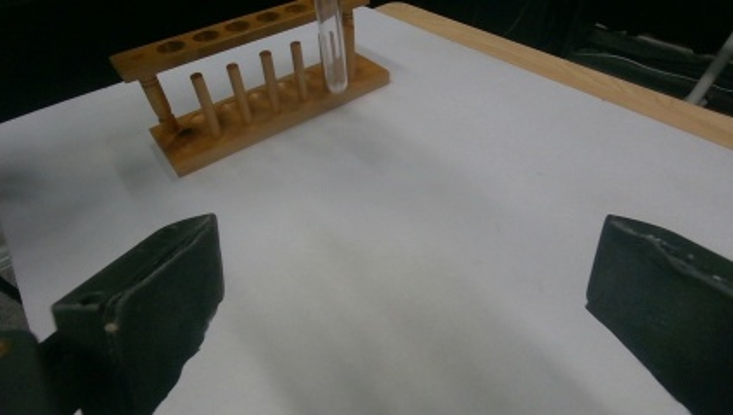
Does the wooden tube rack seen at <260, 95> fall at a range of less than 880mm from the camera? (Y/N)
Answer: Y
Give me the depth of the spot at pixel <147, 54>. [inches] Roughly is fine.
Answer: 11in
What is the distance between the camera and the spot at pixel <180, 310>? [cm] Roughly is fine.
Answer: 7cm
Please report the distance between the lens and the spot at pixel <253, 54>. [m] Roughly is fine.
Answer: 0.47m
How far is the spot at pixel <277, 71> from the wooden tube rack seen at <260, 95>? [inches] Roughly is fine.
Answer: 3in
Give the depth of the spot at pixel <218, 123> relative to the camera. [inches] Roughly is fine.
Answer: 13in
